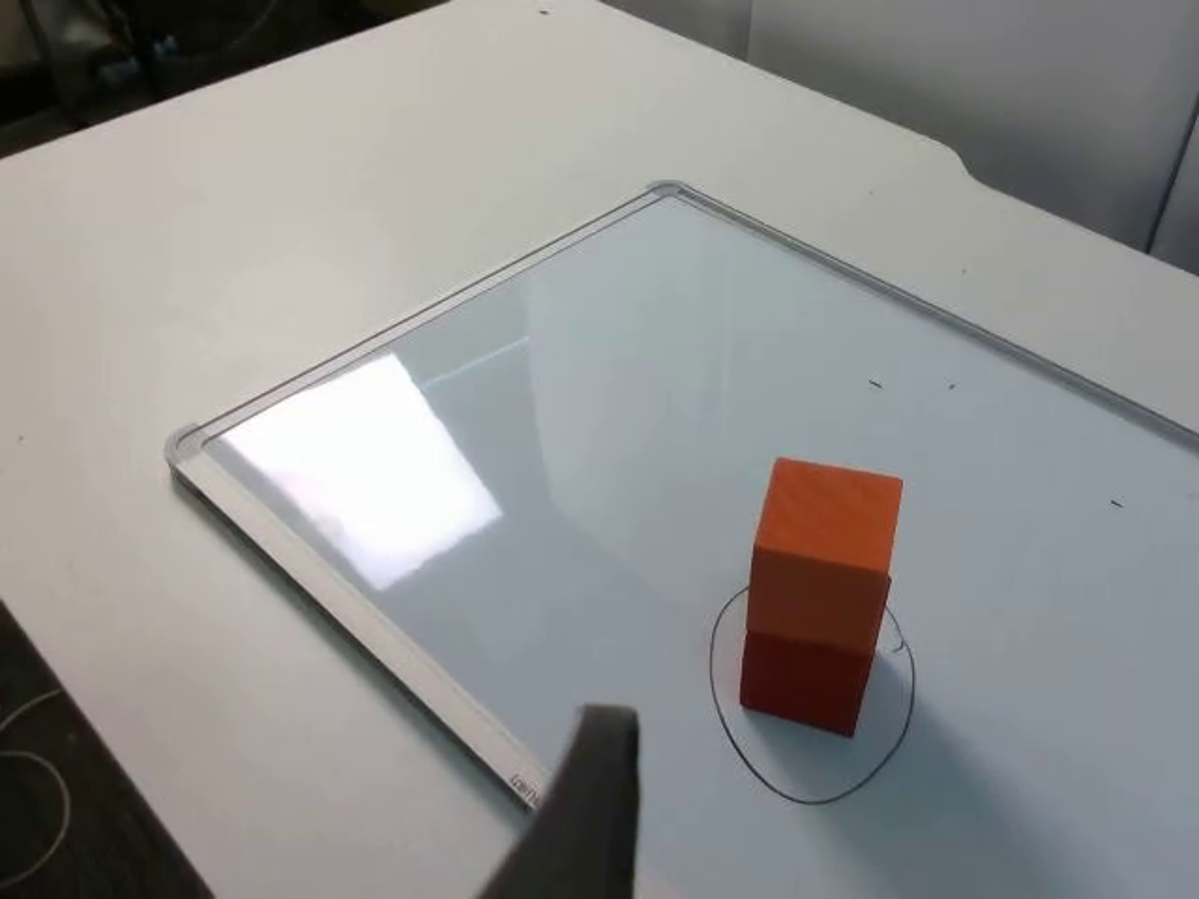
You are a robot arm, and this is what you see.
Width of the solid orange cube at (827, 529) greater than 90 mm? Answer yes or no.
No
